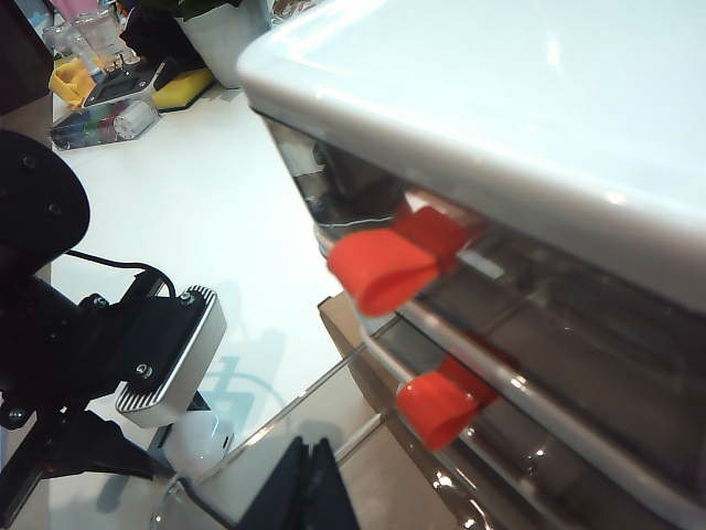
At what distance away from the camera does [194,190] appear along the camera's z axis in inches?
26.01

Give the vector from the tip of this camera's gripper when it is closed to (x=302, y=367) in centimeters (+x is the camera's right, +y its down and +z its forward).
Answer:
(-3.4, 4.1, 28.4)

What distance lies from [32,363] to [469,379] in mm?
247

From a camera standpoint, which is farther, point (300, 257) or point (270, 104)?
point (300, 257)

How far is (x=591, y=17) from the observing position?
8.7 centimetres

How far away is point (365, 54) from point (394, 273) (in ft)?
0.15

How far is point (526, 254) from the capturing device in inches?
2.85

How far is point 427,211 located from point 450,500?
9.21 inches

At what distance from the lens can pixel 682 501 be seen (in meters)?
0.07

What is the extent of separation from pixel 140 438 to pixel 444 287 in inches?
13.86

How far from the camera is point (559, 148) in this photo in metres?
0.06

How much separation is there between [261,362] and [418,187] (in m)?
0.34

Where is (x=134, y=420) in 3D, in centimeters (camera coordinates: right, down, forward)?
(-10.8, 7.5, 24.3)

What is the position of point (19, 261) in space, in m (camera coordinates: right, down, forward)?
(-0.152, -0.001, 0.225)

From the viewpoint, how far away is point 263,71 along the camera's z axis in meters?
0.11

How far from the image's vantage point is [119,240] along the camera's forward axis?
62.5cm

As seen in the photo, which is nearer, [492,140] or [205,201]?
[492,140]

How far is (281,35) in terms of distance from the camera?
0.412 feet

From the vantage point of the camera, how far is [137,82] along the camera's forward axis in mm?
980

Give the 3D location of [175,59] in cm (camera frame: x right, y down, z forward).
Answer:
(-37.3, -41.5, 102.4)

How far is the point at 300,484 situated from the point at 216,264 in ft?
1.49

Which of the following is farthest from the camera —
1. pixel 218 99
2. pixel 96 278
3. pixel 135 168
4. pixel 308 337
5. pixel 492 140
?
pixel 218 99

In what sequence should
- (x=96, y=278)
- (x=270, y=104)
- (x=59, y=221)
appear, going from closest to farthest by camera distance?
(x=270, y=104)
(x=59, y=221)
(x=96, y=278)

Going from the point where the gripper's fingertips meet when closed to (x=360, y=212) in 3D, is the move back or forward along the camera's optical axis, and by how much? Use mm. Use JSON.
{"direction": "forward", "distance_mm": 19}

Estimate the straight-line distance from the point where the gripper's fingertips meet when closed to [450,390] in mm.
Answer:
44

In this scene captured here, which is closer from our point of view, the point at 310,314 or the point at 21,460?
the point at 21,460

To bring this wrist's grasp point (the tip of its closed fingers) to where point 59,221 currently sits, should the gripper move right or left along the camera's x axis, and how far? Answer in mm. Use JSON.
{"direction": "left", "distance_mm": 133}
